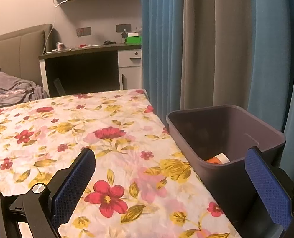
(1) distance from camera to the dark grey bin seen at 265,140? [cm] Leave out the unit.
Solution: 38.0
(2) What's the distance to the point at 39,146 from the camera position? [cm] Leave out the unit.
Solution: 40.5
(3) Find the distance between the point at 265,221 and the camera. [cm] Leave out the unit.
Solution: 35.0
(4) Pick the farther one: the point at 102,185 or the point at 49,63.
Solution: point at 49,63
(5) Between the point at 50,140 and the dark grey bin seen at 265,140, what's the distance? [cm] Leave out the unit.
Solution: 55.0
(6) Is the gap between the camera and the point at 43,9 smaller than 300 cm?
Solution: Yes
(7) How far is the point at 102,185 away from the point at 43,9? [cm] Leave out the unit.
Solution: 213.0
